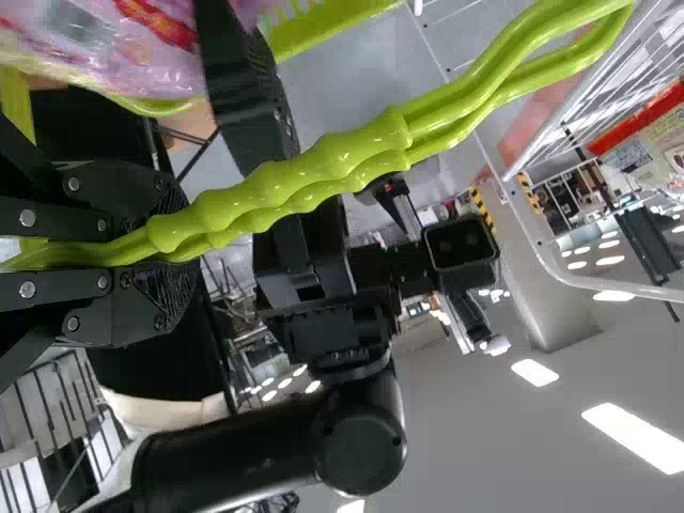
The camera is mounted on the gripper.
**Estimate depth: point column 208, row 205. A rough figure will do. Say it as you would aloud.**
fourteen centimetres

**Estimate depth: the green basket handles seen at column 321, row 166. A rough figure will do. Say it as you would aloud.**
thirteen centimetres

**how far away is point column 290, row 476 from the camera in this shot
A rough figure will do. Say it as you would aloud.**
thirty-three centimetres

**Depth estimate for point column 501, row 52, please. A rough figure will do. Say it as you would aloud.**
twelve centimetres

**Tell me how far into the scene point column 189, row 461 sits, measured from the camera. A rough figure will do. Say it as you would aloud.**
thirty-three centimetres

**How far from the camera would you say point column 525, row 83 is? A rough figure will do. Say it as you would aloud.**
thirteen centimetres

